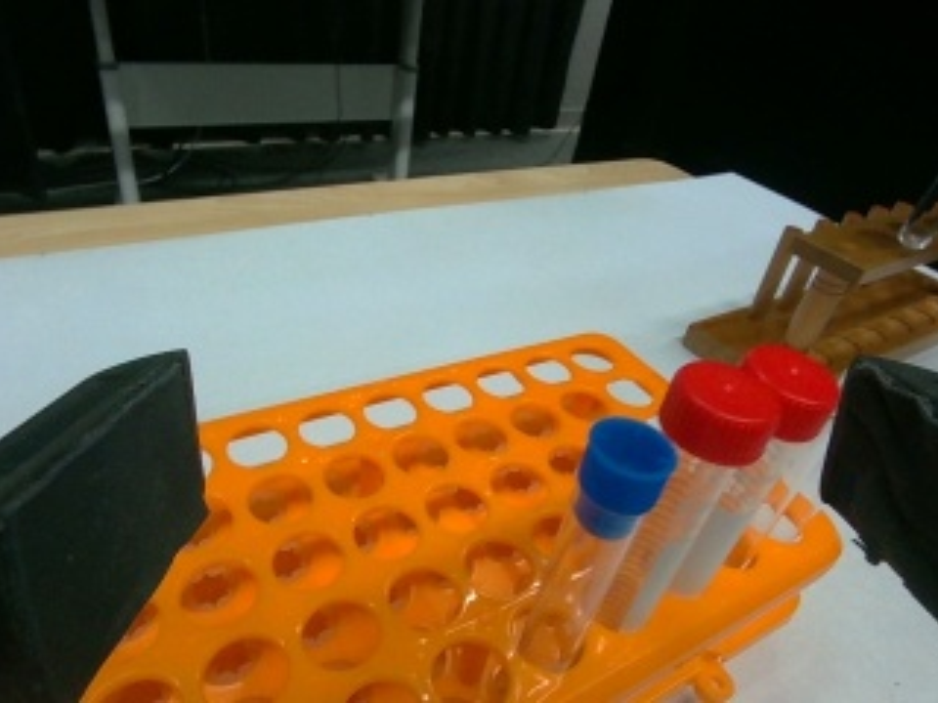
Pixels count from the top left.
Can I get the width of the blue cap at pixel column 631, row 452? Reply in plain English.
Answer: It's about 14 mm across.
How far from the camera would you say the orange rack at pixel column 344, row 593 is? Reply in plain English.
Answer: 159 mm from the camera.
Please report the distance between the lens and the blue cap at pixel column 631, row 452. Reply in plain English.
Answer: Its depth is about 114 mm.
